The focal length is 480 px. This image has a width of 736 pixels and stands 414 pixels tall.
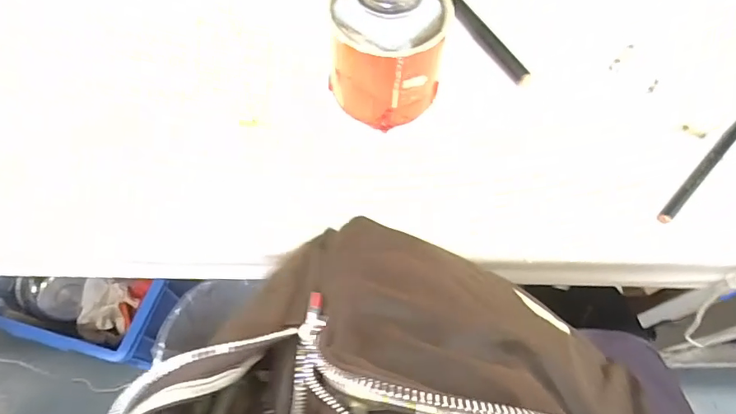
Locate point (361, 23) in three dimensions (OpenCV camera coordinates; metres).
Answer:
(-0.003, -0.114, 0.301)

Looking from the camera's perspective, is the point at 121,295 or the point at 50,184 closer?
the point at 50,184

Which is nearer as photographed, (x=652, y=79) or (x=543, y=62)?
(x=652, y=79)

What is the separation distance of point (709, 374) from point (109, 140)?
5.046 ft

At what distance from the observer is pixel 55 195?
521 millimetres

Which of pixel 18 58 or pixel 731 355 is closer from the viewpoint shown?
pixel 18 58

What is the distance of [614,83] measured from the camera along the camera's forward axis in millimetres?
359

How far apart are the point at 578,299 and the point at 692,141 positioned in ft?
0.732

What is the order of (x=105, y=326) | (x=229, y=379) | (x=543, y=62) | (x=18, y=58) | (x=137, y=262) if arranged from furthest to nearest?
(x=105, y=326)
(x=137, y=262)
(x=18, y=58)
(x=543, y=62)
(x=229, y=379)

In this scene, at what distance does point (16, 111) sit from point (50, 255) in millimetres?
154

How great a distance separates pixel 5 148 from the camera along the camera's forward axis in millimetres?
479

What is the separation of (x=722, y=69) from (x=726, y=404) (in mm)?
1297

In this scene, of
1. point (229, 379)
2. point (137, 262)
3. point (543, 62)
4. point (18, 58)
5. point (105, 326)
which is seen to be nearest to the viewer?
point (229, 379)

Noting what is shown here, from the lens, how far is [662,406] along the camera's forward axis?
1.450 feet

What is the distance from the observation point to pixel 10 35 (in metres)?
0.442

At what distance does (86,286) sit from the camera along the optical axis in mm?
953

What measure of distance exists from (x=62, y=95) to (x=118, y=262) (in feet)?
0.622

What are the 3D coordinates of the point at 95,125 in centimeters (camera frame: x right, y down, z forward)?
(-28.2, -8.4, 51.7)

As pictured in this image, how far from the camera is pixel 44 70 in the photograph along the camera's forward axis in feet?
1.551

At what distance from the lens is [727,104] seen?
33.5cm

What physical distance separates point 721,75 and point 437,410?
1.177 ft

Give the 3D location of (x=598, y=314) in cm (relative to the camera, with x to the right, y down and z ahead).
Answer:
(25.0, 11.7, 49.8)

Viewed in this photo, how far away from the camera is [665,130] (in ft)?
1.125
